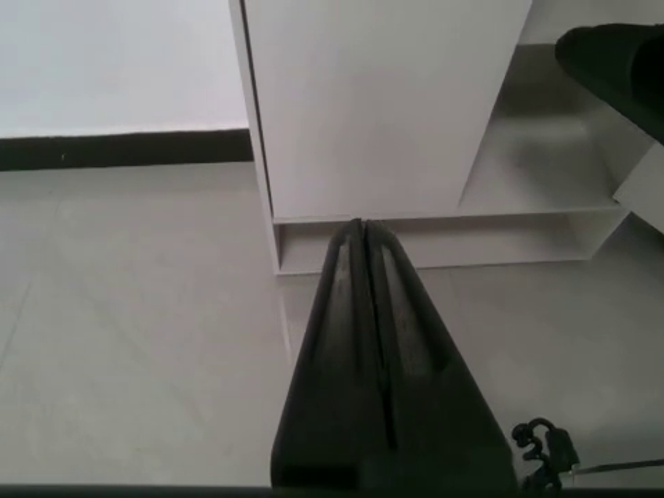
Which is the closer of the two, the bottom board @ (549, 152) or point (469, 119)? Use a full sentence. Comparing the bottom board @ (549, 152) and point (469, 119), the smaller distance from the camera belongs to point (469, 119).
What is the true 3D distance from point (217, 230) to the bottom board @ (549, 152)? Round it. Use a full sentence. Between point (217, 230) and the bottom board @ (549, 152), the distance is 0.43 metres.
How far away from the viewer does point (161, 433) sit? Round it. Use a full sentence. The distance between the lens and point (161, 433) is 0.47 metres.
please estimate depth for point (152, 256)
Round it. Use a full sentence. The distance between the lens and point (152, 256) is 0.59 metres.
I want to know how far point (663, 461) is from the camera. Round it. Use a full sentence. The image puts point (663, 461) at a depth of 0.48 metres.
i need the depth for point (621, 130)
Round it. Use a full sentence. Along the camera's viewing axis, point (621, 130) is 0.50 metres out.
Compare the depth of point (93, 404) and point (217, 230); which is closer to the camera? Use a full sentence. Comparing point (93, 404) with point (217, 230), the nearer to the camera is point (93, 404).
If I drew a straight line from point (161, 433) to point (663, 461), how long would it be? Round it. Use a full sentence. Between point (161, 433) and point (663, 461), the distance is 0.53 metres.
